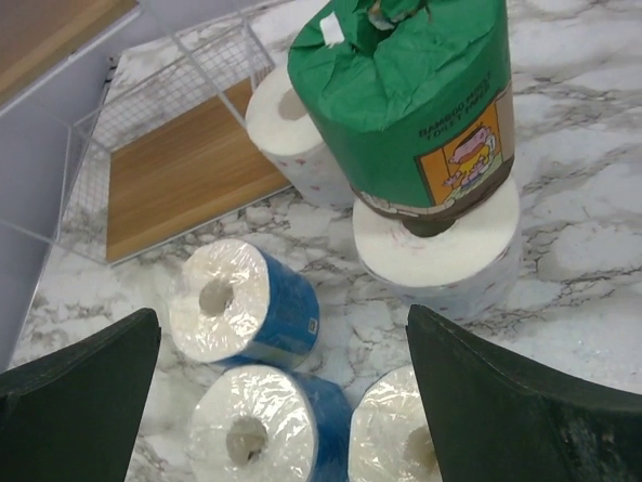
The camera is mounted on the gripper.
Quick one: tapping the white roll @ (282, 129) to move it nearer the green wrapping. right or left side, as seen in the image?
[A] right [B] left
[B]

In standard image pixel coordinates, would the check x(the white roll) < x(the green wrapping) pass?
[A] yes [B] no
[A]

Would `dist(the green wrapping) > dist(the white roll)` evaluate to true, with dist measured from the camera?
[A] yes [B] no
[B]

